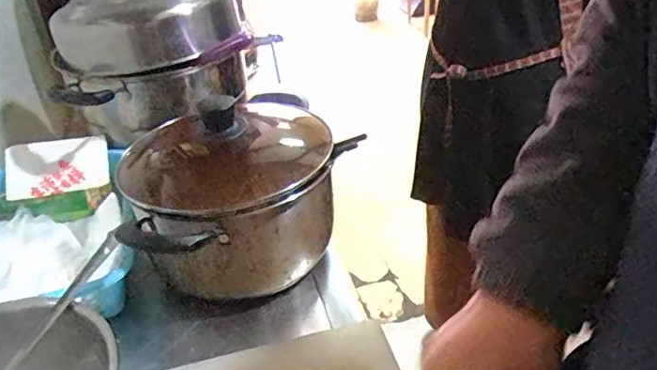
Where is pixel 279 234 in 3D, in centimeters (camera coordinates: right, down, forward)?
(-5.3, 5.3, 58.6)

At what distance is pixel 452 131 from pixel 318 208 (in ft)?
1.70

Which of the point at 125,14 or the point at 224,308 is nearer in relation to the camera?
the point at 224,308

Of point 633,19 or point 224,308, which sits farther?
point 224,308

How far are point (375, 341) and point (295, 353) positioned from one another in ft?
0.28

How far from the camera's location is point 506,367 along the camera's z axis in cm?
36.2

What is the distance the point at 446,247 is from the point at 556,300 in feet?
3.67

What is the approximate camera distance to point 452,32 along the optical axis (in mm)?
1037

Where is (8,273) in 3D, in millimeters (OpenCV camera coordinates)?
(-353, 98, 599)

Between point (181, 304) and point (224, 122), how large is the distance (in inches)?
8.73

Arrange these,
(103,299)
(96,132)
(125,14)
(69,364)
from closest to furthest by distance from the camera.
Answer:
(69,364) → (103,299) → (125,14) → (96,132)

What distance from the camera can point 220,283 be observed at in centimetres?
60.8

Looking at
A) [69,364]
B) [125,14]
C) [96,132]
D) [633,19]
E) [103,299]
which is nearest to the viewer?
[633,19]

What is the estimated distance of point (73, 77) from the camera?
0.77m

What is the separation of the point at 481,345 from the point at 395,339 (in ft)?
4.43

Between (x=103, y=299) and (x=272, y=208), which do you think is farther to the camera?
(x=103, y=299)

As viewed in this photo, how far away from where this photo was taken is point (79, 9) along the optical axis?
75.3 centimetres

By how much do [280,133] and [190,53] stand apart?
17.4 cm

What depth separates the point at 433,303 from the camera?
5.126ft

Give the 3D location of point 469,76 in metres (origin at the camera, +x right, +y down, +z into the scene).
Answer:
(0.250, -0.192, 0.963)

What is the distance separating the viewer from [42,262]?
634mm

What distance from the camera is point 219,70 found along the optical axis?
0.81m

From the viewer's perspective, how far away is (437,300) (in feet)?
5.00
